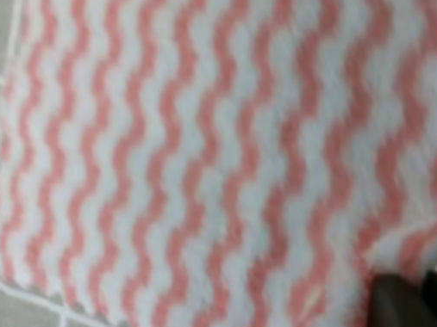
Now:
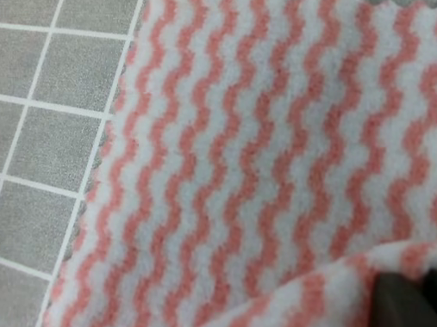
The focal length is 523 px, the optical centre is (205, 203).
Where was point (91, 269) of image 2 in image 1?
[38, 66]
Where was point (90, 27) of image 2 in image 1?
out of view
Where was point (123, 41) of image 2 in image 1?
out of view
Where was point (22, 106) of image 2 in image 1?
out of view
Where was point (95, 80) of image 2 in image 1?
out of view
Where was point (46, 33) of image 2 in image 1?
out of view
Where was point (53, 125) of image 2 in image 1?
out of view
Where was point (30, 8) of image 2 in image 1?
out of view
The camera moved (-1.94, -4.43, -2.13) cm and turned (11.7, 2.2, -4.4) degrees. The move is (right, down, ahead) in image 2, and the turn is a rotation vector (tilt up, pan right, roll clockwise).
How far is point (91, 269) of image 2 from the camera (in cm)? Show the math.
In image 1: (38, 66)
Lens distortion: small
Without the rotation = (38, 66) rotated by (-11.7, -2.2, 4.4) degrees = (28, 162)
Shift in y = 162 − 269 = -107 px
Pixels from centre = 162 − 203 = -41 px
Depth = (focal length × move down − pixels from centre × move ahead) ÷ shift = (523 × (-4.43) − (-41) × (-2.13)) ÷ (-107) = (-2316.89 − 87.33) ÷ (-107) = -2404.22 ÷ (-107) = 22.5 cm
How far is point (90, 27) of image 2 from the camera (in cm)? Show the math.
In image 1: out of view, so can't triangulate
Estimated depth ≈ 25.4 cm
